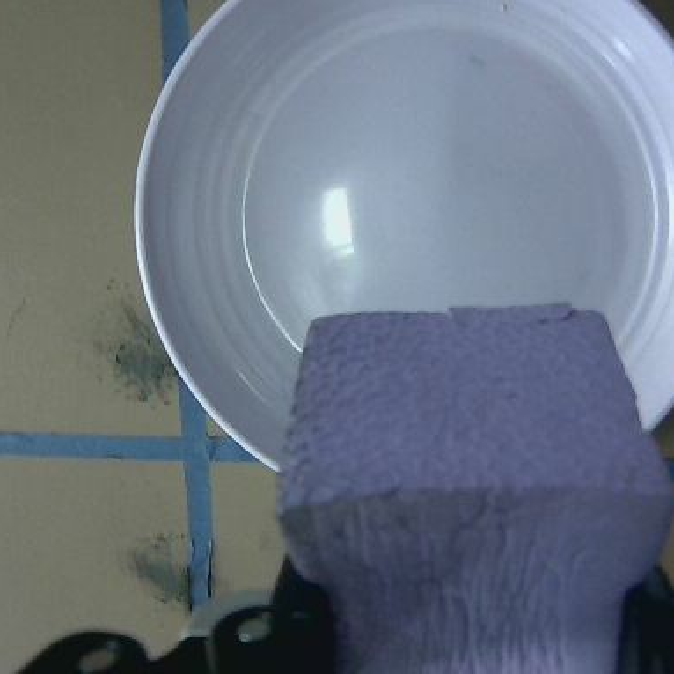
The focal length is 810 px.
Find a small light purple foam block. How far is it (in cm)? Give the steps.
Pixel: (477, 490)
Opposite edges: (280, 489), (673, 489)
Size in the image = 673 - 280 = 393 px
True size ≈ 5.8 cm
Depth = focal length · true size / size in the image = 810 · 5.8 / 393 = 12.0 cm
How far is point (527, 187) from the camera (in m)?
0.286
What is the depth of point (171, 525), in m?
0.327
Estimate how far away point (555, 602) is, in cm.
12.0
